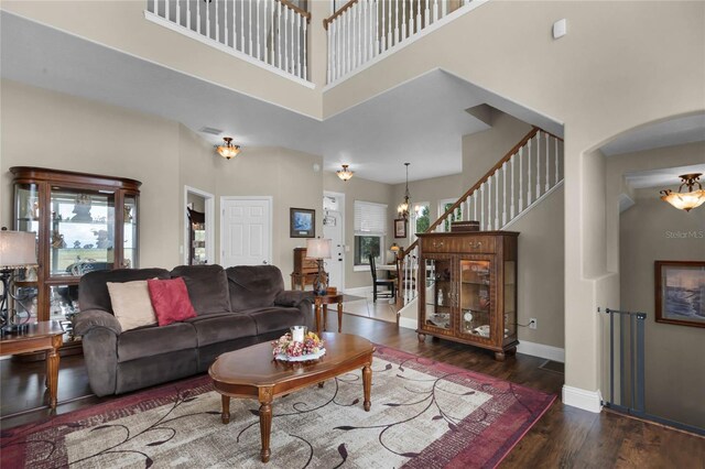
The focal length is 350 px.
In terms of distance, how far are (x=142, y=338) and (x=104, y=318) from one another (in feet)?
1.09

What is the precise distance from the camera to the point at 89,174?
402 cm

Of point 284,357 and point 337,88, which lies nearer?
point 284,357

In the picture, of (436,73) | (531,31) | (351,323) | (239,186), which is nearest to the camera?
(531,31)

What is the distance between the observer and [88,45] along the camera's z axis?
126 inches

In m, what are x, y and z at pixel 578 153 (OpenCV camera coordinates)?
(1.78, -0.64, 2.73)

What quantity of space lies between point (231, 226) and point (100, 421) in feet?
14.2

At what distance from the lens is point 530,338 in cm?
399

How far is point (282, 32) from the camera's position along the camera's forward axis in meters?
5.22

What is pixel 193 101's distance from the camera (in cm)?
441

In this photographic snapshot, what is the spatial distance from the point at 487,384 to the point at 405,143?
4182mm

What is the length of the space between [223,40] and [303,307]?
13.1ft

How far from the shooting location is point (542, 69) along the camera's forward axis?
2951 mm

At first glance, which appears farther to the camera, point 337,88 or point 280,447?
point 337,88

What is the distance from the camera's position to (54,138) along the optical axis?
4098mm

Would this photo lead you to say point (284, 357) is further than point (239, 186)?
No

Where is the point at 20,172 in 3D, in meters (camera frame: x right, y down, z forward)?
(-3.52, -0.66, 3.68)

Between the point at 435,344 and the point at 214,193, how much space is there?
4584 mm

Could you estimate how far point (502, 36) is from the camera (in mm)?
3215

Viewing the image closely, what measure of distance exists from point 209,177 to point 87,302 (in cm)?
342

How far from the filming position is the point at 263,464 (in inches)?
76.0

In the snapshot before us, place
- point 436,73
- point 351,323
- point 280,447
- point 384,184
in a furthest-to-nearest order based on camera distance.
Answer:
point 384,184 > point 351,323 > point 436,73 > point 280,447

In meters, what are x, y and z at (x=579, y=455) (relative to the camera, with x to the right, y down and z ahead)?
(1.37, 1.33, 2.09)
